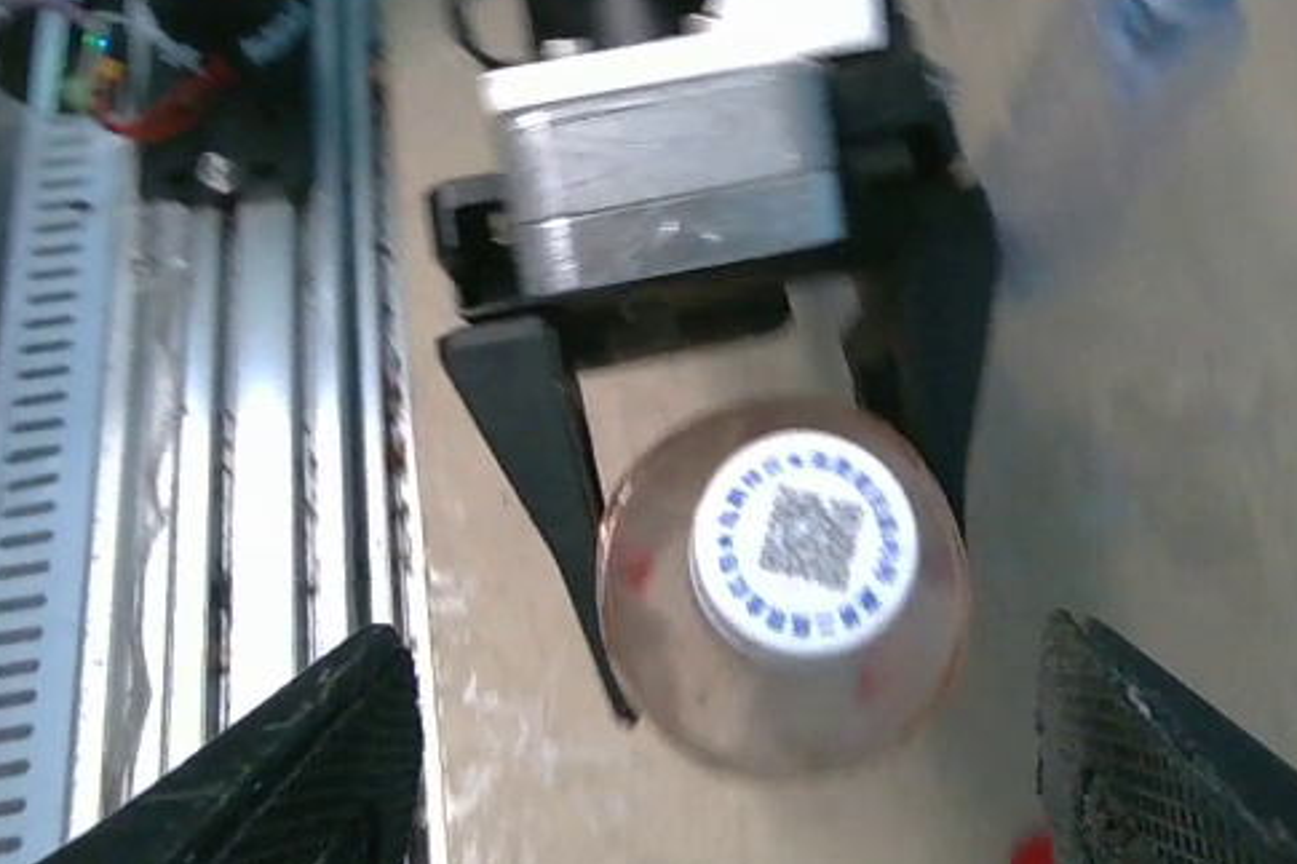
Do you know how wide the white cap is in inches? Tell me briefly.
Approximately 1.1 inches.
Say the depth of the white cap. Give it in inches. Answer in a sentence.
I'd say 5.2 inches.
